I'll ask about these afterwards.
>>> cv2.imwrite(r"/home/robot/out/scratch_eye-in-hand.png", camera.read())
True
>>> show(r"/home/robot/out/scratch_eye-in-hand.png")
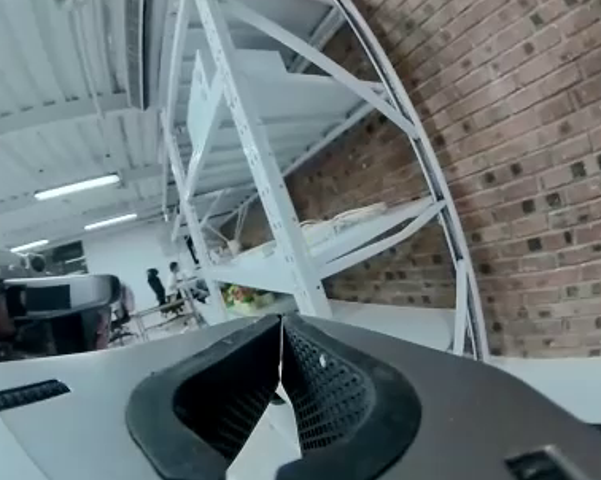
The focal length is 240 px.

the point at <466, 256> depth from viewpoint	72.6 cm.
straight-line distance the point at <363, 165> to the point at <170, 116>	100.1 cm.
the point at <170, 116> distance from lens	101.8 cm.
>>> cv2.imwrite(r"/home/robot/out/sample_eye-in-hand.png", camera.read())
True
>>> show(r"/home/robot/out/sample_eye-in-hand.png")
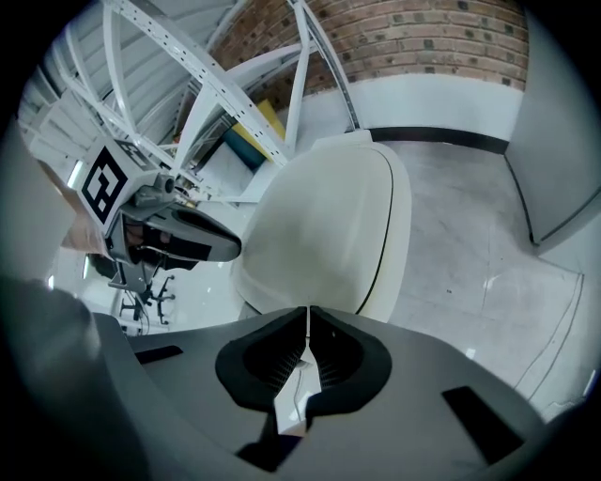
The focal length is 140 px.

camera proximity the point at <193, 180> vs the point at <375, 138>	The point at <375, 138>.
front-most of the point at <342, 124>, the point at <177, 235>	The point at <177, 235>.
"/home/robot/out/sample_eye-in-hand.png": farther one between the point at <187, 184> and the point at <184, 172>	The point at <187, 184>.
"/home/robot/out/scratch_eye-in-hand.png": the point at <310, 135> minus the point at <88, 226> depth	-341.2 cm.
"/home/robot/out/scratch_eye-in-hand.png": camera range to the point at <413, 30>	61.5 cm.
